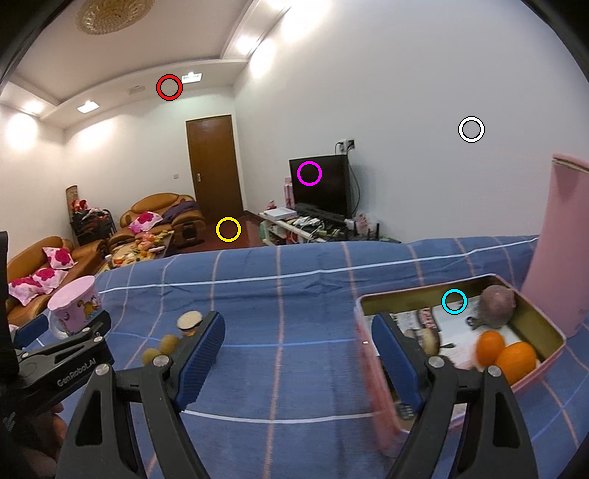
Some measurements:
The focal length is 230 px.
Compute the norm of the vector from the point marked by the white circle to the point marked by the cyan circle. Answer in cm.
99

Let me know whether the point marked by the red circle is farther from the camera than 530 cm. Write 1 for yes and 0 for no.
0

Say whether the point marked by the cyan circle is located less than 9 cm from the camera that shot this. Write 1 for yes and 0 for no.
0

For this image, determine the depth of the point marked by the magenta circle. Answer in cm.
177

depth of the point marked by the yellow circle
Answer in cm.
373

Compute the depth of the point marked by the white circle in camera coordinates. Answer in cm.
69

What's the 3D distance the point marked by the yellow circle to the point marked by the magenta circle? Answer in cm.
234

